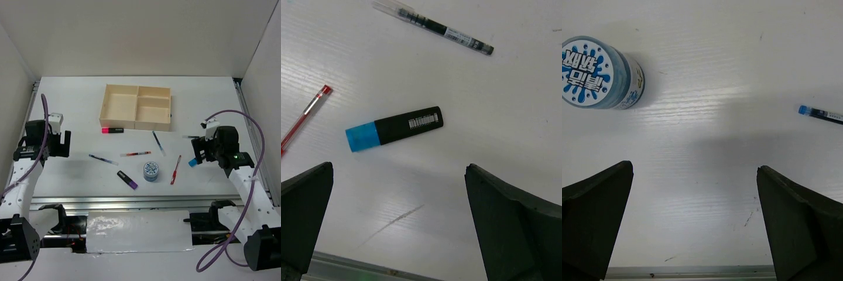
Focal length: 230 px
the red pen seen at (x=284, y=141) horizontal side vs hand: left
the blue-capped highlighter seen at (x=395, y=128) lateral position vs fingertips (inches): left 0.3
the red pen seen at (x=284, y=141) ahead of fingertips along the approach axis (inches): 2.9
